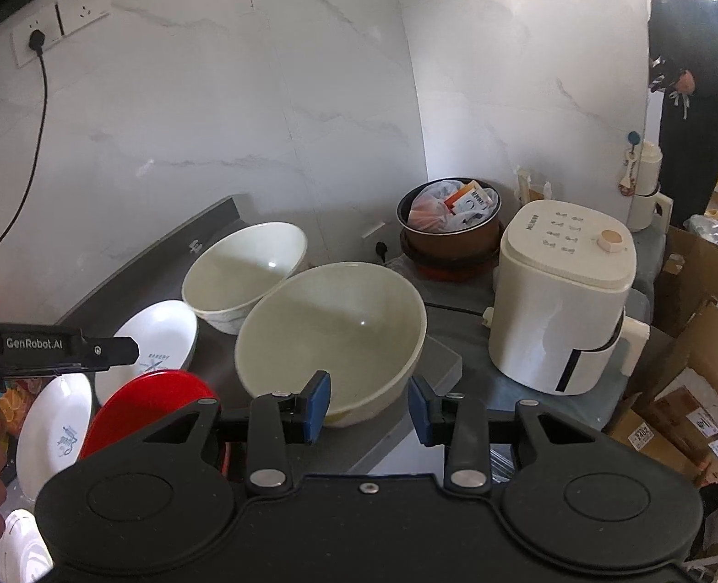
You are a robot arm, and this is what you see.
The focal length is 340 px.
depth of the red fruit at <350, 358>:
No red fruit visible.
